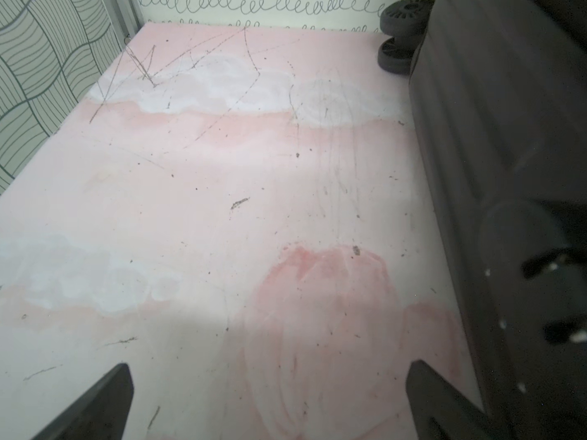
Taking the spot at pixel (71, 438) as the closer one, how much farther is the spot at pixel (199, 267)?
A. 16cm
B. 6cm
C. 4cm
D. 10cm
=> D.
i need the depth for the spot at pixel (27, 220)
A. 25cm
B. 35cm
C. 18cm
=> C.
How far is the spot at pixel (199, 267) from the spot at pixel (297, 318)?
A. 3cm
B. 6cm
=> B.
Please determine whether the spot at pixel (234, 210) is closer to the camera than the spot at pixel (297, 318).
A. No
B. Yes
=> A.
Along the viewing direction, how far away is the spot at pixel (550, 256)?
A. 4cm
B. 8cm
=> B.
